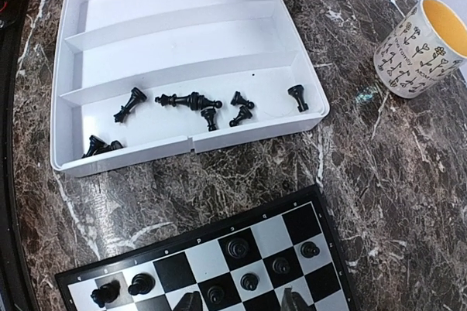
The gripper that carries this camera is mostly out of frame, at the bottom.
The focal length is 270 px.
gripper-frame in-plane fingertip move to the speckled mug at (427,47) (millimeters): 197 right / 113 up
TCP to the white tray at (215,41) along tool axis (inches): 10.4
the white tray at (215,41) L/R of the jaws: left
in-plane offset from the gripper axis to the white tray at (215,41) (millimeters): 31 left / 100 up
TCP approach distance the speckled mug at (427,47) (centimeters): 18.6
